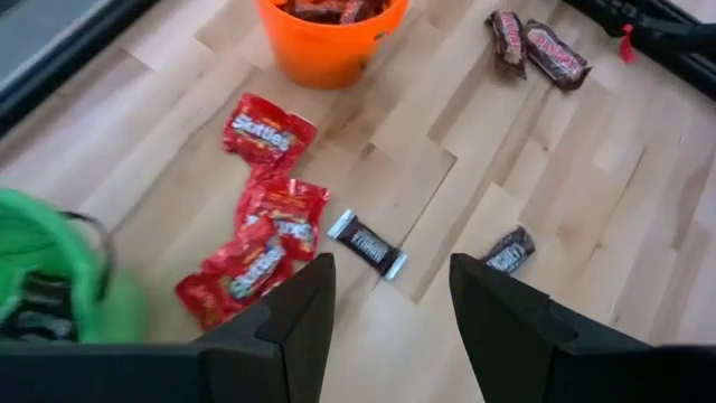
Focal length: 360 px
In the pointing direction, the distance still to close between the jaws and the green bucket seen at (46, 256) is 155 mm.
To face the orange bucket seen at (324, 52) head-on, the arm should shift in its camera frame up.
The lateral shift required before the jaws line up with the green bucket seen at (46, 256) is 260 mm left.
Depth-wise, along the approach, the orange bucket seen at (324, 52) lies in front of the fingers by 238 mm.
The arm's lateral step to align the jaws with the orange bucket seen at (324, 52) is 42 mm left.
